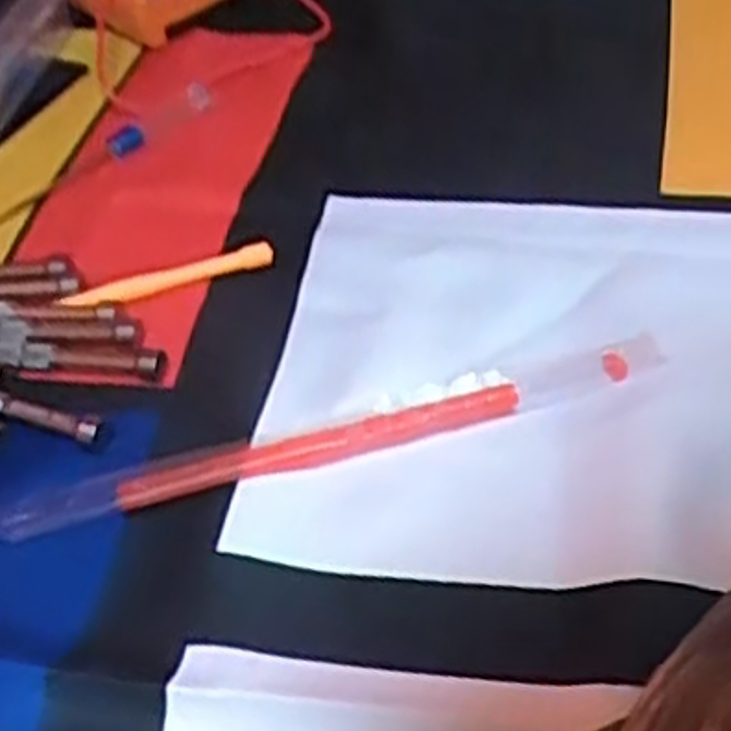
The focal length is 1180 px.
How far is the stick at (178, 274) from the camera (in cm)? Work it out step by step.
Endpoints: (62, 306), (273, 251)
Real size ≈ 8.5 cm
Size in the image = √((273 - 62)² + (306 - 251)²) = 218 px
Distance from the camera = focal length · real size / size in the image = 1180 · 8.5 / 218 = 46.0 cm
